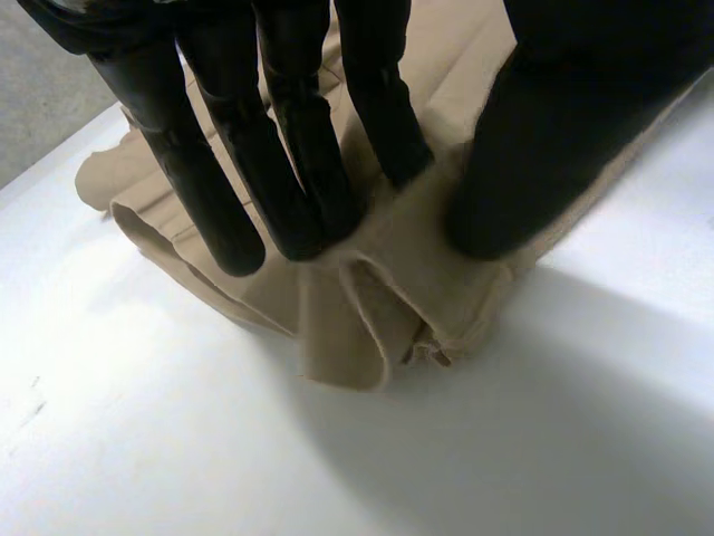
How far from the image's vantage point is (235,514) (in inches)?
5.58

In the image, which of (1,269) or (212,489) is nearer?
(212,489)

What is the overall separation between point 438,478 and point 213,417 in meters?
0.086

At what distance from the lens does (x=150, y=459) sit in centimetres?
16.2

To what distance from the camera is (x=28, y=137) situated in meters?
0.624

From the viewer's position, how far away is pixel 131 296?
22.6 centimetres

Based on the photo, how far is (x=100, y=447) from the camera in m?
0.171

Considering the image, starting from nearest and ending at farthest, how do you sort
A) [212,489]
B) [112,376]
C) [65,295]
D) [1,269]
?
1. [212,489]
2. [112,376]
3. [65,295]
4. [1,269]

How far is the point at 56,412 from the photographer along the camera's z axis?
18.9 centimetres

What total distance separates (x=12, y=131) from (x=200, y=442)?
2.211 feet

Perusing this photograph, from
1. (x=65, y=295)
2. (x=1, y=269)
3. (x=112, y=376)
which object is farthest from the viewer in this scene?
(x=1, y=269)

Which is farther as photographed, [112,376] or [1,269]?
[1,269]

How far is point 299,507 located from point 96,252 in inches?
8.48

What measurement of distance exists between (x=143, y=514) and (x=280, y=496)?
0.167 ft

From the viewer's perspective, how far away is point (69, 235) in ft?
1.033

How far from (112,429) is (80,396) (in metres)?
0.029

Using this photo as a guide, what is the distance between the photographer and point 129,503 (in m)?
0.154

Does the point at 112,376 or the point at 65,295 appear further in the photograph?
the point at 65,295

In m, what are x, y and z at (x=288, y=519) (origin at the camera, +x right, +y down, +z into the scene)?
(-0.022, 0.078, 0.136)

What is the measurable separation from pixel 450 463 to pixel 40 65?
0.749m

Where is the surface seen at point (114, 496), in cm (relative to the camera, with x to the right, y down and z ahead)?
(-8.8, 8.1, 15.7)

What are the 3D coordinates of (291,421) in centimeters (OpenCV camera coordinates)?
(-2.4, 5.4, 15.6)

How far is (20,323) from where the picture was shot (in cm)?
25.0
